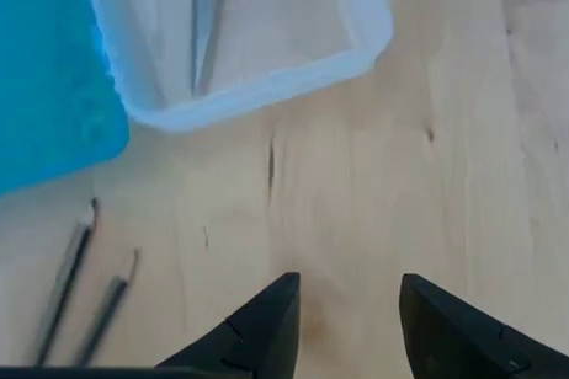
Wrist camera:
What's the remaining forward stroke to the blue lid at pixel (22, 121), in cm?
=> Something like 11.8 centimetres.
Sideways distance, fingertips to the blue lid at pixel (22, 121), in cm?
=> 16.6 centimetres to the left.
